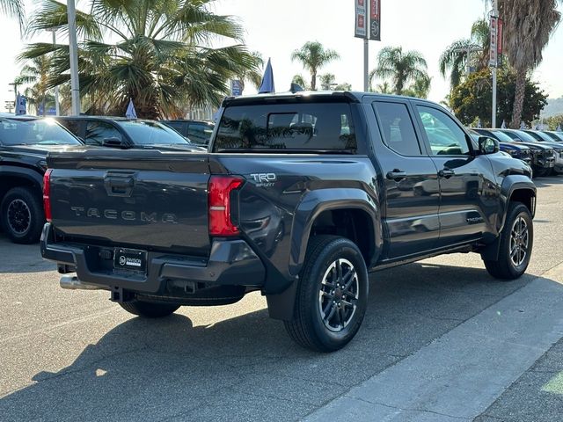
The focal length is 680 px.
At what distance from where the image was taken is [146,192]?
13.9ft

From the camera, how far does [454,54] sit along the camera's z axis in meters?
47.5

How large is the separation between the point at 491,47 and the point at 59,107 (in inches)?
768

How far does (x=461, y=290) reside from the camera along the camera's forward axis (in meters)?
6.64

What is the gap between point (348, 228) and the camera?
5.23 m

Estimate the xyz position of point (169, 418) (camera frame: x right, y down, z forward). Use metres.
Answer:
(-0.61, 1.13, 3.69)

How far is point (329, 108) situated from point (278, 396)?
7.93 ft

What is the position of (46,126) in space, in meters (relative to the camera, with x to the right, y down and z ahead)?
(-3.64, -1.31, 10.48)

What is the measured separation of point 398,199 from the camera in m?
5.40

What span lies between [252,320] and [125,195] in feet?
5.86

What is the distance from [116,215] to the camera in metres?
4.40

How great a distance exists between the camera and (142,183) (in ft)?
13.9

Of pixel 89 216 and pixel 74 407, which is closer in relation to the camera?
pixel 74 407

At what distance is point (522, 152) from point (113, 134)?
1494 centimetres

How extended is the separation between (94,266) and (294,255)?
1.36m

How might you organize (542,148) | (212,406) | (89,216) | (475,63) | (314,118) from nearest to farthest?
(212,406) → (89,216) → (314,118) → (542,148) → (475,63)

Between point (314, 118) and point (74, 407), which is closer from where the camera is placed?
point (74, 407)

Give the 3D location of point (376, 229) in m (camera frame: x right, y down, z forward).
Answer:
(0.71, 0.14, 5.09)

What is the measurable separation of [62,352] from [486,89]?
43944 millimetres

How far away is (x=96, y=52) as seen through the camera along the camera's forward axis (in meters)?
18.0

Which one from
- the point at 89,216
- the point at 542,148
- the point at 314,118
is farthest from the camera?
the point at 542,148

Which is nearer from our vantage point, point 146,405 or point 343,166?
point 146,405

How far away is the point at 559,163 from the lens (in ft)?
78.5
